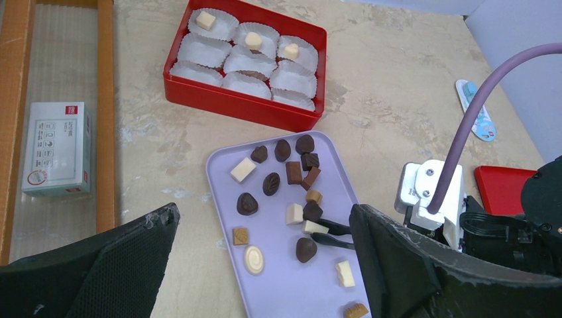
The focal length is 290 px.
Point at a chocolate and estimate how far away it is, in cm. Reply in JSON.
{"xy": [246, 205], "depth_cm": 40.2}
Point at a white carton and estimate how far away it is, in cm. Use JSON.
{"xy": [57, 175], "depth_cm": 31.4}
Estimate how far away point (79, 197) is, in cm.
35.0
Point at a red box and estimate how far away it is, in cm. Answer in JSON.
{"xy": [190, 93], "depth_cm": 42.2}
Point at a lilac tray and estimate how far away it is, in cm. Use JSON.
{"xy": [295, 289], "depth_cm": 38.9}
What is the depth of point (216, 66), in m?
0.48
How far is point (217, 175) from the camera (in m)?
0.42
